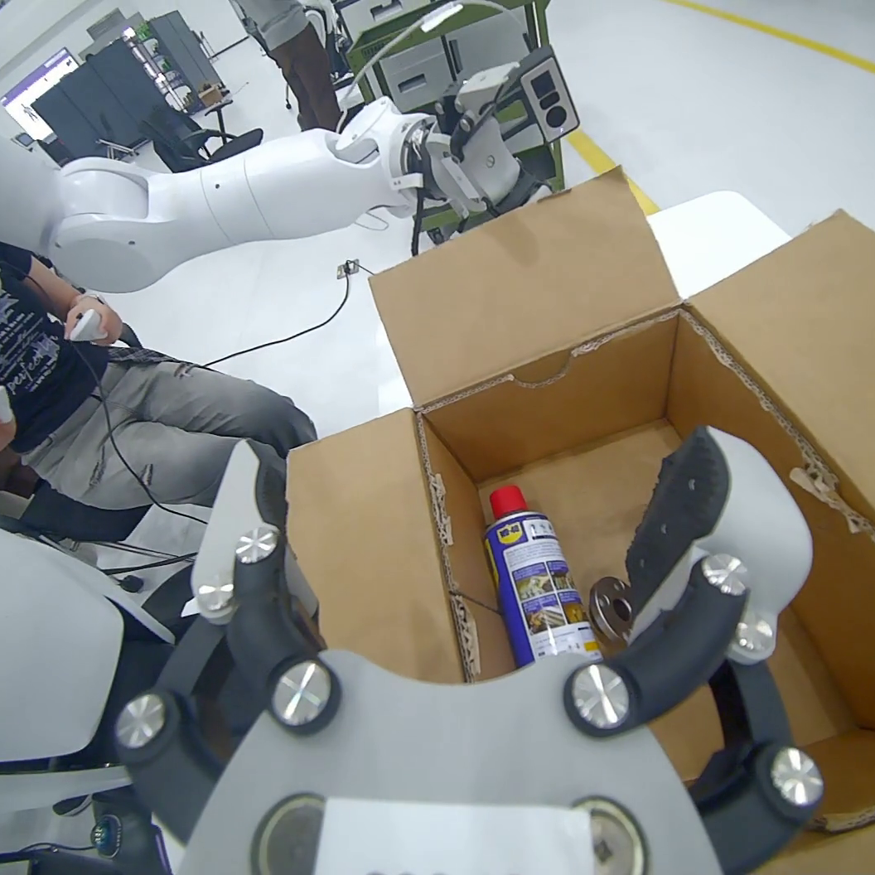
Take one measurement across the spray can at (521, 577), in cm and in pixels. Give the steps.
True size ≈ 6.3 cm
Edges: (495, 585), (568, 564)
Size in pixels = √((568 - 495)² + (585 - 564)²) = 76 px
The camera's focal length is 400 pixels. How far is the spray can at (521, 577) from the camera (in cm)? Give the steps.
Depth = focal length · true size / size in pixels = 400 · 6.3 / 76 = 33.2 cm
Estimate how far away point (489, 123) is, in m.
0.283
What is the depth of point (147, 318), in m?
2.227
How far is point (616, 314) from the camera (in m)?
0.310
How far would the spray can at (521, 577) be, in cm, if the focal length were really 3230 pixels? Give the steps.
Depth = focal length · true size / size in pixels = 3230 · 6.3 / 76 = 267.8 cm
